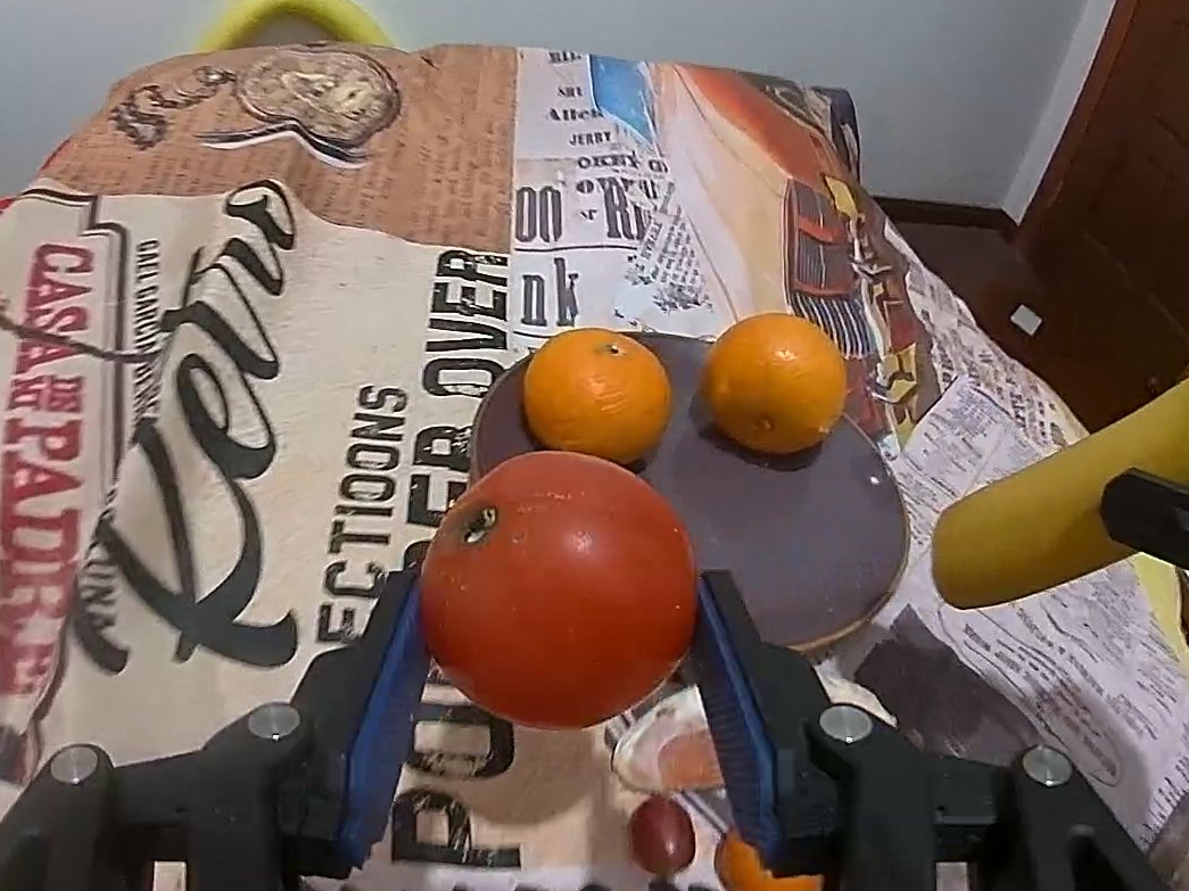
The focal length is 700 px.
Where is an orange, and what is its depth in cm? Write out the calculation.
Position in the image: (596, 393)
Opposite edges: (525, 377), (669, 408)
Apparent size = √((669 - 525)² + (408 - 377)²) = 147 px
True size ≈ 6.2 cm
Distance = focal length · true size / apparent size = 700 · 6.2 / 147 = 29.5 cm
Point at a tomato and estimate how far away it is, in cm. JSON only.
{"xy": [559, 572], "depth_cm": 10.2}
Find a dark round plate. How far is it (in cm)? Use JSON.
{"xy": [811, 531], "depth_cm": 29.3}
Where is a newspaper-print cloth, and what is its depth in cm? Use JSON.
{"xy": [135, 470], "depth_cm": 23.4}
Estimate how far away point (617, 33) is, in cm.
125.2
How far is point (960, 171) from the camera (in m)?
1.778
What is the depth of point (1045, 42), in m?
1.472
